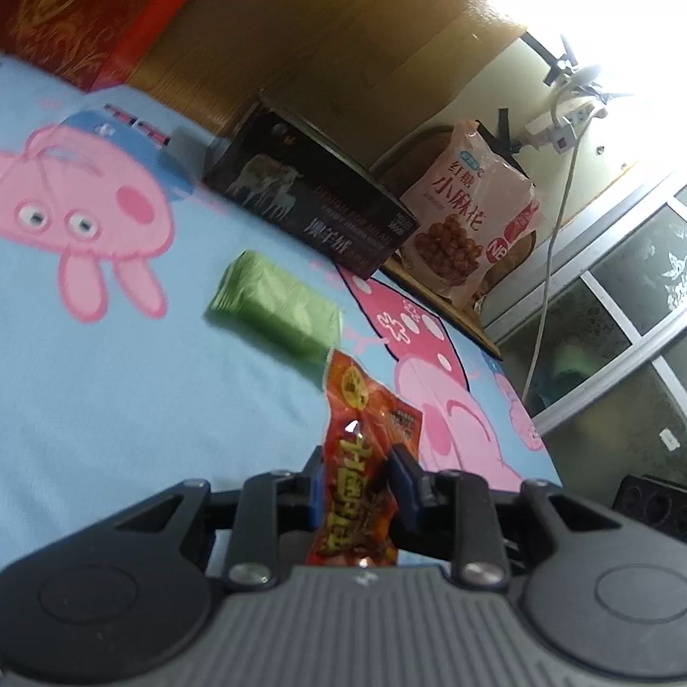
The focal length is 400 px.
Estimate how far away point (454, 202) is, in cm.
51.1
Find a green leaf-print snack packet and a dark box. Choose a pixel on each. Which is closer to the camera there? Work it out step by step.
Green leaf-print snack packet: at (266, 297), depth ≈ 21.1 cm
Dark box: at (280, 168), depth ≈ 29.3 cm
Compare the depths: 21.1 < 29.3
Answer: green leaf-print snack packet
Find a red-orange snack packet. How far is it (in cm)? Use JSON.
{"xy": [369, 419], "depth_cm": 15.2}
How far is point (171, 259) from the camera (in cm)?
19.7
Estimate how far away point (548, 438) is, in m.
0.640
